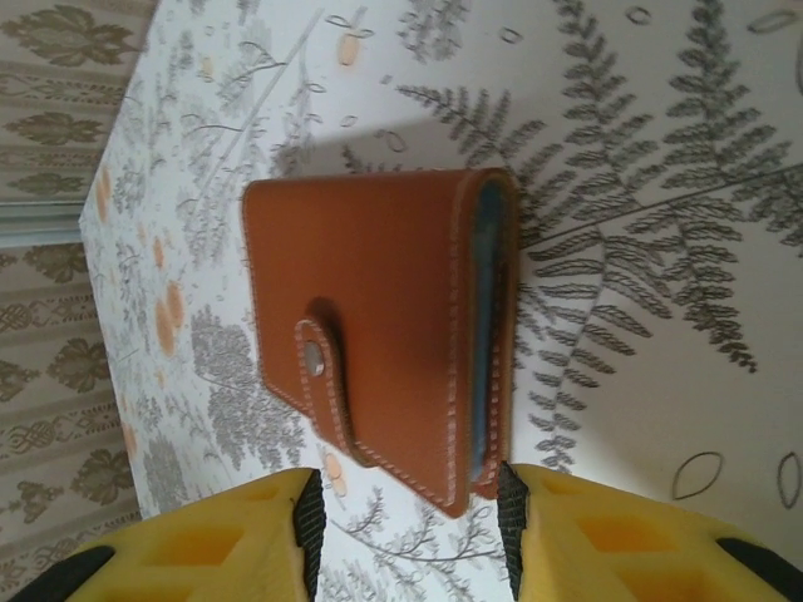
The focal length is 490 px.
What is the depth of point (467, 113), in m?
0.108
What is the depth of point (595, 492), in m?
0.075
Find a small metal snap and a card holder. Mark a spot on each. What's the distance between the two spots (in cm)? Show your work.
Small metal snap: at (314, 356), depth ≈ 13.3 cm
Card holder: at (385, 272), depth ≈ 11.2 cm
Difference across the image ≈ 3.0 cm
Depth difference = 13.3 − 11.2 = 2.1 cm
Straight-line distance = √(difference across the image² + depth difference²) = √(3.0² + 2.1²) = 3.7 cm
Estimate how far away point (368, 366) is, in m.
0.123
